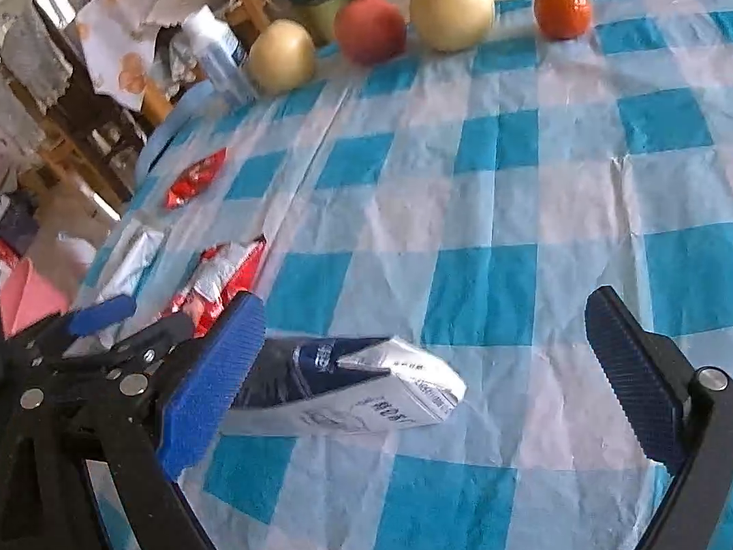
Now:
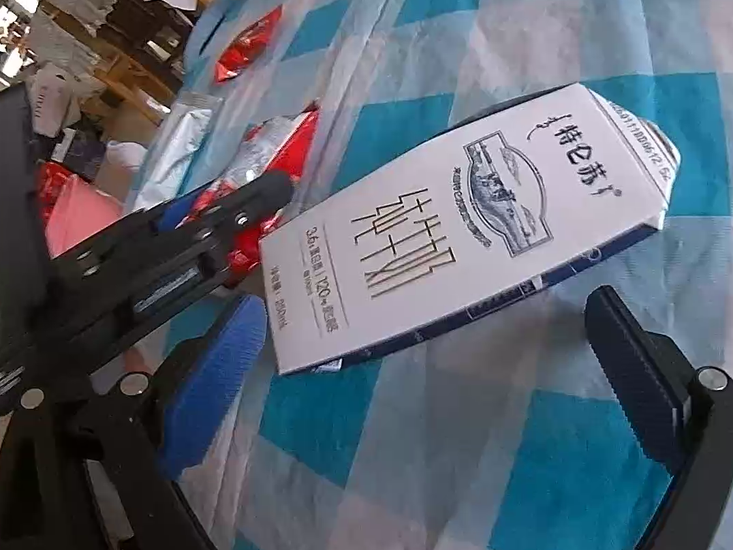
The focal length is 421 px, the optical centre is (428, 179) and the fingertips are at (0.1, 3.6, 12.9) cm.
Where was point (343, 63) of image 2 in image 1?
[273, 214]
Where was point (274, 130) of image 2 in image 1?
[231, 253]
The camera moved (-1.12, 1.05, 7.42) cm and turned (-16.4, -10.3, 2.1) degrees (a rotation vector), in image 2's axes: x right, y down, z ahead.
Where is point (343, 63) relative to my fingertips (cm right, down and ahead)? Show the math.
Same point in image 1: (273, 214)
Lens distortion: too large to triangulate
Estimated depth ≈ 24.5 cm
Right of the camera ≈ -5.2 cm
Down from the camera ≈ -7.0 cm
From the fingertips = (right, down, depth) - fingertips = (-5.2, -7.0, 24.5) - (0.1, 3.6, 12.9) = (-5.3, -10.6, 11.6) cm
Between the fingers? no
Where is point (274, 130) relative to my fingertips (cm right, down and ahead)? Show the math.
Same point in image 1: (231, 253)
Lens distortion: too large to triangulate
Estimated depth ≈ 20.3 cm
Right of the camera ≈ -7.9 cm
Down from the camera ≈ -2.5 cm
From the fingertips = (right, down, depth) - fingertips = (-7.9, -2.5, 20.3) - (0.1, 3.6, 12.9) = (-8.0, -6.1, 7.4) cm
Between the fingers? no
